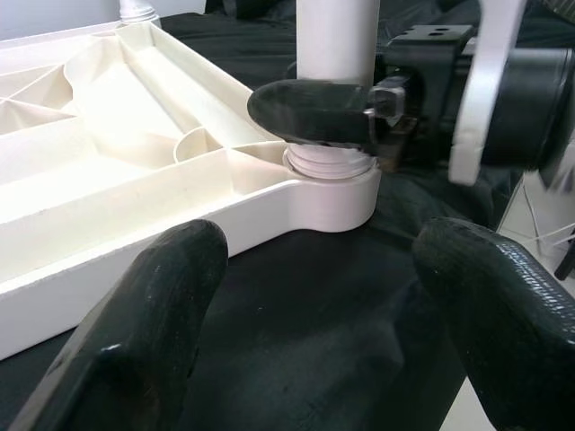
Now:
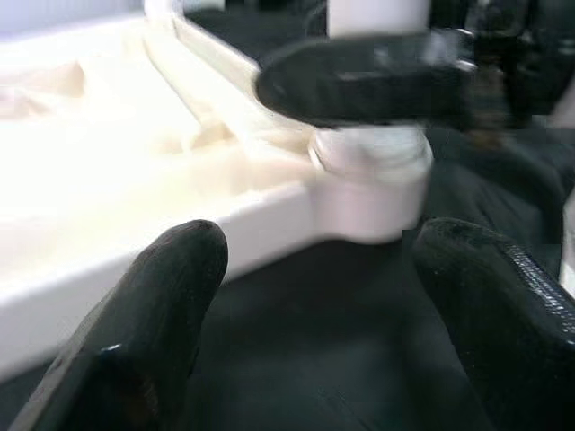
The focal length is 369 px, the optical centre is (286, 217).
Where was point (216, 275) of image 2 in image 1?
on the gripper
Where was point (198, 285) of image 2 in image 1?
on the gripper
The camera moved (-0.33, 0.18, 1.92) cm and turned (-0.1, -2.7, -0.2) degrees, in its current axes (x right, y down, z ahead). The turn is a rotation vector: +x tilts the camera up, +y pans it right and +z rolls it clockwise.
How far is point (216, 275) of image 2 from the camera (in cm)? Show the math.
Match in image 1: it moves with the camera, so can't triangulate
Estimated depth ≈ 9.2 cm
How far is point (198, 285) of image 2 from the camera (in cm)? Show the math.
Match in image 1: it moves with the camera, so can't triangulate
Estimated depth ≈ 7.8 cm
